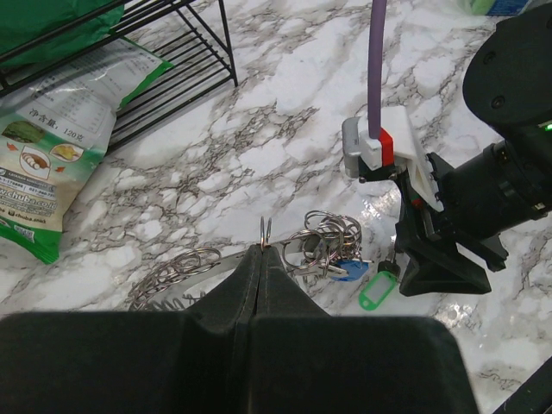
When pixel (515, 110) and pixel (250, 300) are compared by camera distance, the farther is pixel (515, 110).
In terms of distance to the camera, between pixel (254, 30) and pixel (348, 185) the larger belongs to pixel (254, 30).
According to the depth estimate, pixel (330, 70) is 465 mm from the camera.
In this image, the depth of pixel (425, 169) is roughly 227 mm.
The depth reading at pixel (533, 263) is 375 mm.
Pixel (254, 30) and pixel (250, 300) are 495 mm apart.
